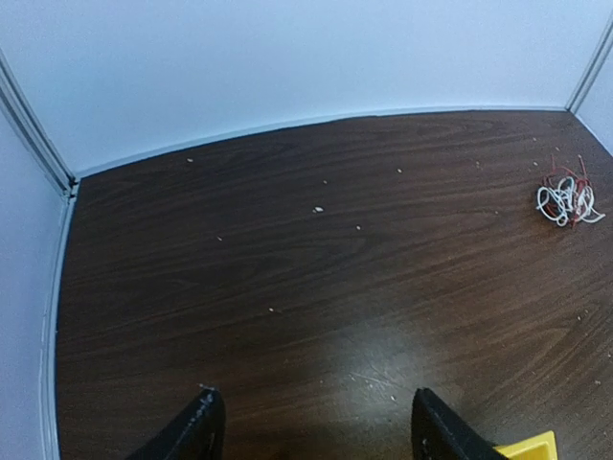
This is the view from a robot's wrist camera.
From where the camera is, is the point at (x=507, y=27) the more distant one compared to the point at (x=64, y=94)? Answer in JSON.
=> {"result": true}
Give the depth of the point at (x=577, y=182) relative to the camera. In cm, please. Answer in JSON.
=> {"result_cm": 38.0}
How far are the point at (x=577, y=182) and the point at (x=482, y=132) from each other? In cm, please. Answer in JSON.
=> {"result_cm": 20.0}
Tell me if the point at (x=482, y=132) is farther away than the point at (x=170, y=258). Answer in JSON.
=> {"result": true}
Of the point at (x=108, y=301) and the point at (x=468, y=134), which is a longer way from the camera? Answer in JSON.
=> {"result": "point at (x=468, y=134)"}
Any idea how far the point at (x=468, y=134) is from the point at (x=507, y=27)? In cm, please. Answer in JSON.
=> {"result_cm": 23.4}
